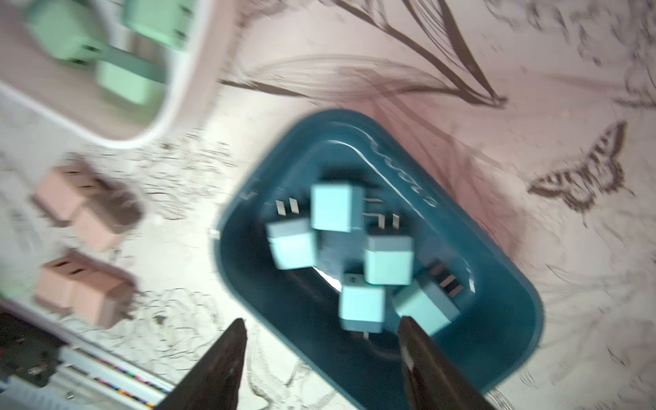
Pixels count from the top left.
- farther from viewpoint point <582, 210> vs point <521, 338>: Point <582, 210>.
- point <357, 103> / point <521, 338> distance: 227 mm.
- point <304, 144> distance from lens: 213 mm.
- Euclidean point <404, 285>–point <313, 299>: 96 mm.
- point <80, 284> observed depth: 241 mm.
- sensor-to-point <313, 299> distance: 244 mm.
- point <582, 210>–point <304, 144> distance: 270 mm.
